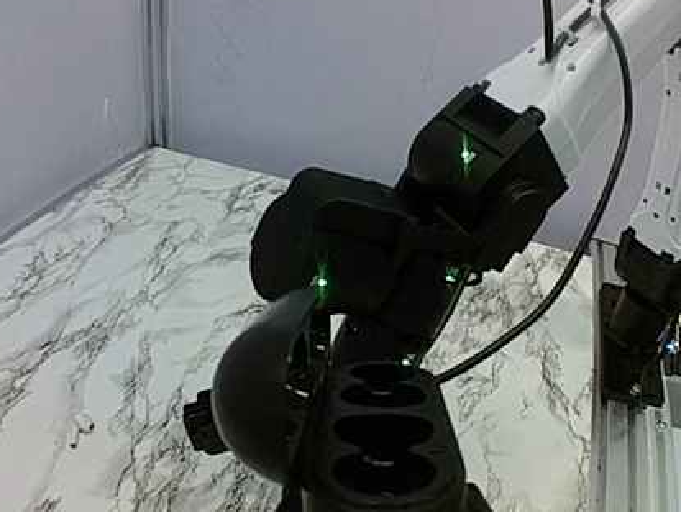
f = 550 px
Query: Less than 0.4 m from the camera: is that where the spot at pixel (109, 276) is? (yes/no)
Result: no
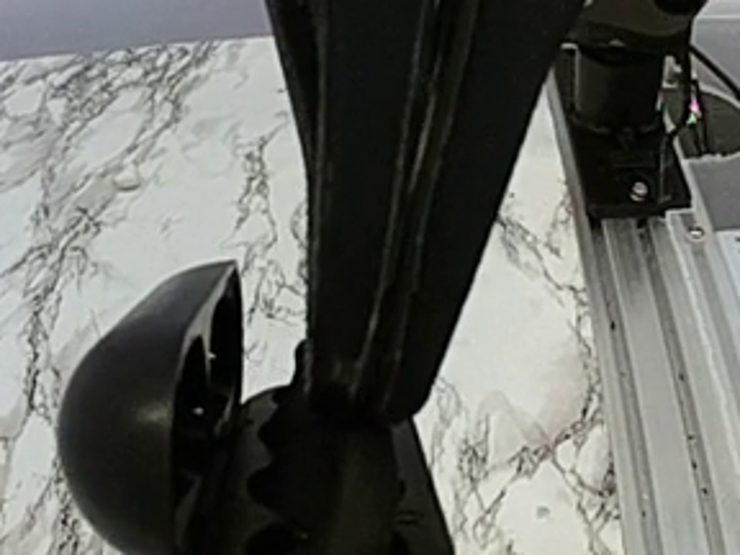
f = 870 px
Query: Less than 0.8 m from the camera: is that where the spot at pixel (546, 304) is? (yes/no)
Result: yes
